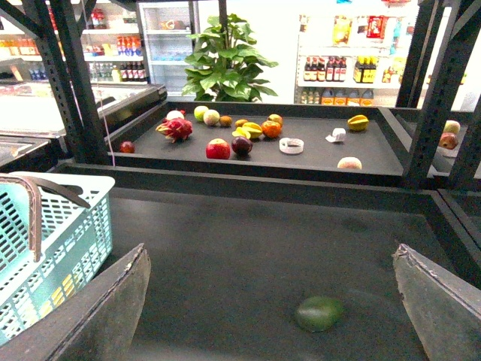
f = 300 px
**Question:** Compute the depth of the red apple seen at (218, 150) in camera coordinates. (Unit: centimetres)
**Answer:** Looks like 112cm.

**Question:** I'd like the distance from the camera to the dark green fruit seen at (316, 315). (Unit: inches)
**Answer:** It's roughly 21in from the lens.

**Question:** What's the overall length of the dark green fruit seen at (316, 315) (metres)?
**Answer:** I make the dark green fruit seen at (316, 315) about 0.09m.

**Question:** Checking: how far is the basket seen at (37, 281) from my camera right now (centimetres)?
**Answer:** Looks like 47cm.

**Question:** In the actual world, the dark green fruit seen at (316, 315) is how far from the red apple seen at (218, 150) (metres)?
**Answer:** Close to 0.72m.

